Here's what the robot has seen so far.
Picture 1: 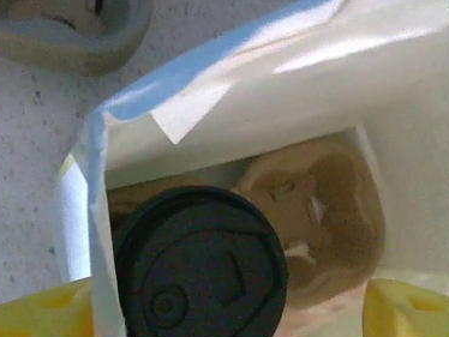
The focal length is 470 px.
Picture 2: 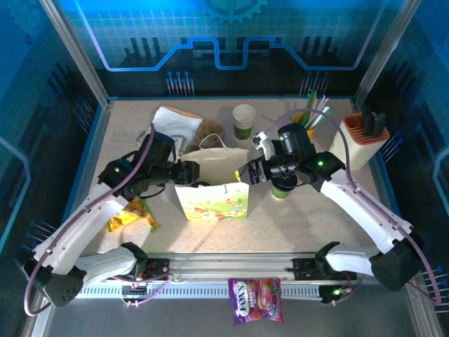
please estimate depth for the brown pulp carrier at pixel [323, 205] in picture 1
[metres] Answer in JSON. {"answer_m": 0.352}
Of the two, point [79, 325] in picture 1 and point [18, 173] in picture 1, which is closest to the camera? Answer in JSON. {"answer": "point [79, 325] in picture 1"}
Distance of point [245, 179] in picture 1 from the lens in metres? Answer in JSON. {"answer_m": 0.323}
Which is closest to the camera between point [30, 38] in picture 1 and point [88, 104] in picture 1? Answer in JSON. {"answer": "point [30, 38] in picture 1"}
